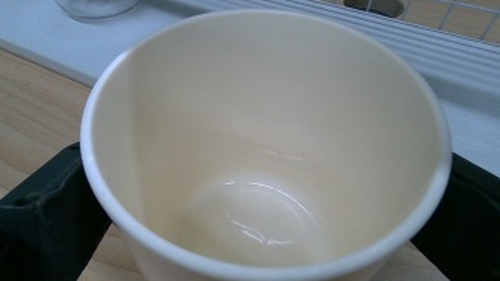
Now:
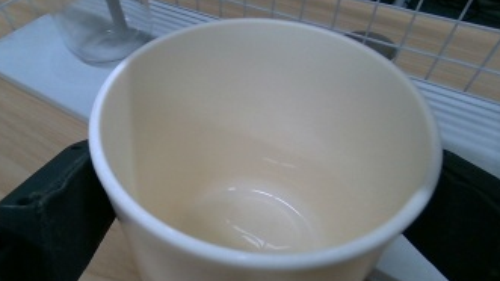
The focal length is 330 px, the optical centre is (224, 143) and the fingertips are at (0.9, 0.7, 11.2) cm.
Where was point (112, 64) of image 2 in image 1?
[105, 22]
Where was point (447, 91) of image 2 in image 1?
[463, 40]
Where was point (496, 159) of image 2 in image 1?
out of view
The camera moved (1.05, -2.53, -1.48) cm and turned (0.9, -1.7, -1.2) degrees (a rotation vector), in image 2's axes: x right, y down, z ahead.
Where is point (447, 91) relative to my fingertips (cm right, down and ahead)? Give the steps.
In image 1: (463, 40)
Lens distortion: small
Corrected for the turn = (463, 40) rotated by (-0.9, 1.7, 1.2) degrees = (479, 49)
Parallax in y = 49 - 91 = -42 px
Pixels from centre = 49 - 143 = -94 px
Depth = (focal length * move down - pixels from centre * move ahead) / parallax = (330 * (-2.53) - (-94) * (-1.48)) / (-42) = (-834.9 - 139.12) / (-42) = -974.02 / (-42) = 23.2 cm
Right of the camera: about 15.9 cm
Down from the camera: about -3.7 cm
From the fingertips = (right, down, depth) - fingertips = (15.9, -3.7, 23.2) - (0.9, 0.7, 11.2) = (15.0, -4.4, 12.0) cm
Between the fingers? no
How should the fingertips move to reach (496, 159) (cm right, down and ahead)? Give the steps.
In image 1: out of view, so can't triangulate
Depth: about 18.8 cm
Right of the camera: about 15.7 cm
Down from the camera: about 0.9 cm
From the fingertips = (right, down, depth) - fingertips = (15.7, 0.9, 18.8) - (0.9, 0.7, 11.2) = (14.8, 0.2, 7.6) cm
Between the fingers? no
